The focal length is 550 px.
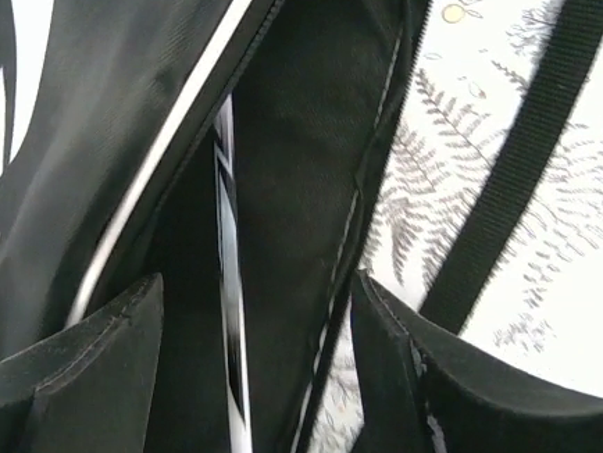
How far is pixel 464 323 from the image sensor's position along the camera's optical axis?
0.226 m

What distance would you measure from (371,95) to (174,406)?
6.35 inches

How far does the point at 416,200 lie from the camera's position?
23.0 centimetres

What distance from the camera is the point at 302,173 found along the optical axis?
0.235 m

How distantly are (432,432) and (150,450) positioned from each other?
0.198 metres

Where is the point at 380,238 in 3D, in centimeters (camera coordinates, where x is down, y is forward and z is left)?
(0.5, 23.4, -3.3)

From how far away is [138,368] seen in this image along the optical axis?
0.380 ft

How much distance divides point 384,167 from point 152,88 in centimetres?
13.3

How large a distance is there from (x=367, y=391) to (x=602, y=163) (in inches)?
5.75

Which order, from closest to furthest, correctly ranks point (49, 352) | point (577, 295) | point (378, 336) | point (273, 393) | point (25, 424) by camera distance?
point (25, 424)
point (49, 352)
point (378, 336)
point (577, 295)
point (273, 393)

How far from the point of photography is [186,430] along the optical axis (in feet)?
0.797

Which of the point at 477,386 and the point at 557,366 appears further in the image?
the point at 557,366

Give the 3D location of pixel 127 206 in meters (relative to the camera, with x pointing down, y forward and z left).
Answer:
(-0.005, 0.123, 0.040)

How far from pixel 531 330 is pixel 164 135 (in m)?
0.168

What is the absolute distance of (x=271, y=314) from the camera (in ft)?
0.777

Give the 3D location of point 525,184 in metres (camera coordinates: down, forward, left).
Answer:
(-0.017, 0.221, -0.088)

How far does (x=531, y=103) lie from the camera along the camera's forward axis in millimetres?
221

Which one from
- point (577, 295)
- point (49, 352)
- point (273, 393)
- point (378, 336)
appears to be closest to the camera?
point (49, 352)

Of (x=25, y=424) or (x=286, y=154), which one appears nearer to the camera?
(x=25, y=424)

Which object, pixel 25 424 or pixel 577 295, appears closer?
pixel 25 424

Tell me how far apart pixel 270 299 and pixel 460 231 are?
0.276ft

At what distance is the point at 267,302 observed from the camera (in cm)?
23.7

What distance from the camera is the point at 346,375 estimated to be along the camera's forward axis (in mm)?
236
